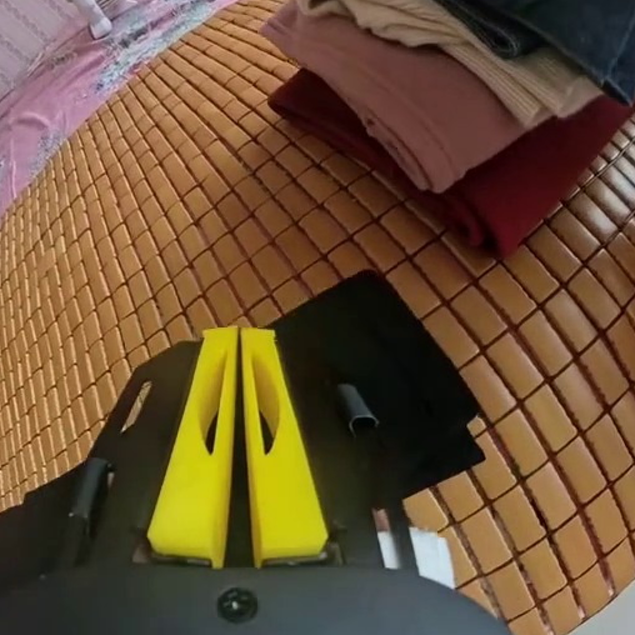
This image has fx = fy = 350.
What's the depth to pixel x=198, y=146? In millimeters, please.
354 mm
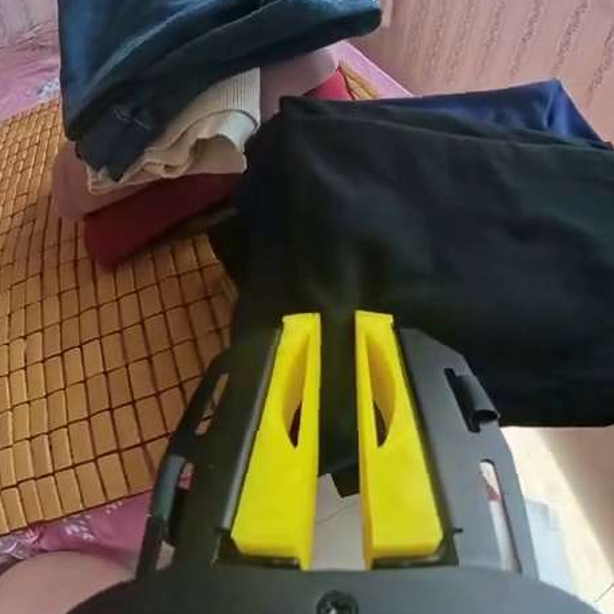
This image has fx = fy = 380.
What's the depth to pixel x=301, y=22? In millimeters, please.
221 mm
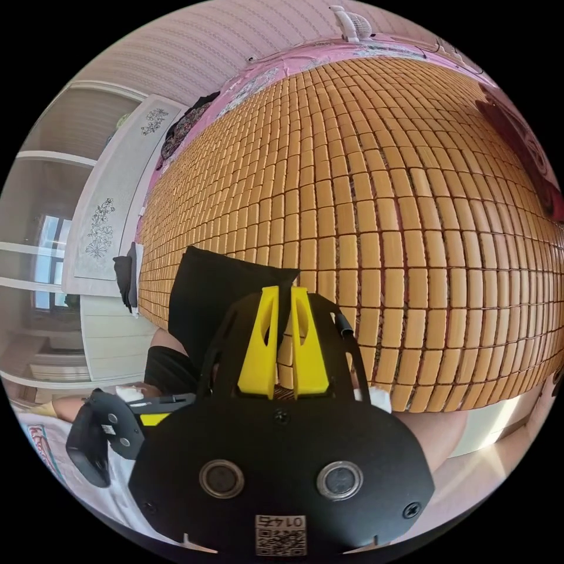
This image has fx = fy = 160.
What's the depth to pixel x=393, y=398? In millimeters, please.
136 mm
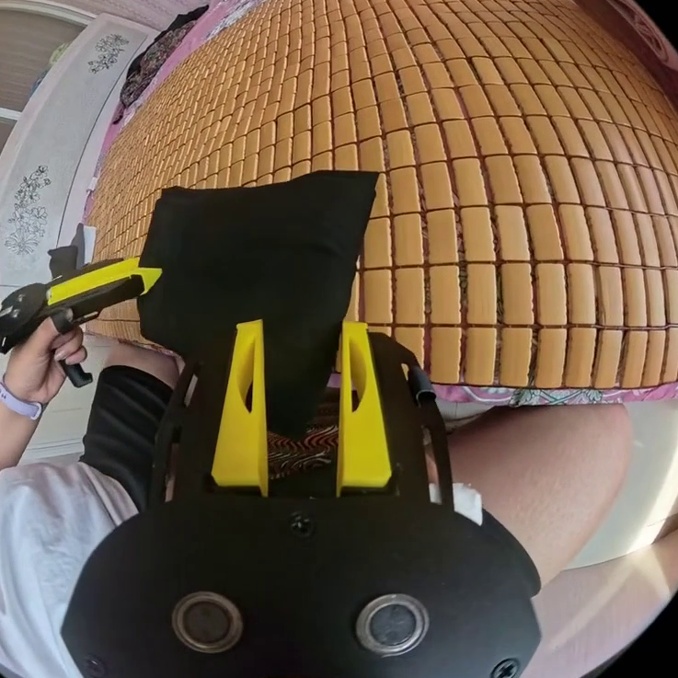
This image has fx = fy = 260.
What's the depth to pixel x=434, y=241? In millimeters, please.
169 mm
